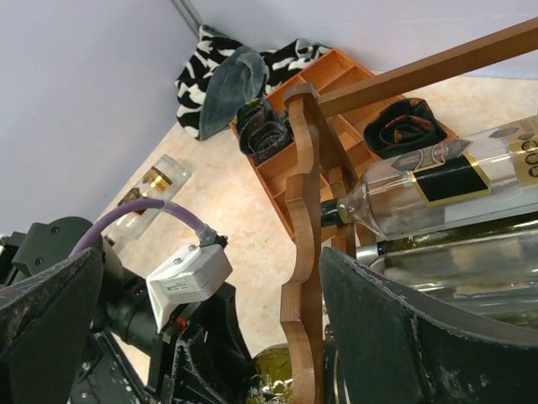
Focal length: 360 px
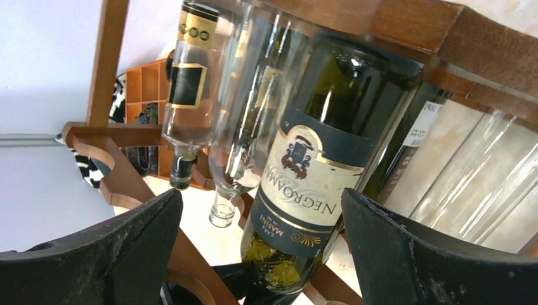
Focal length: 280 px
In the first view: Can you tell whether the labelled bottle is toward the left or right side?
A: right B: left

A

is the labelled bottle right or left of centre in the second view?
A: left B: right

B

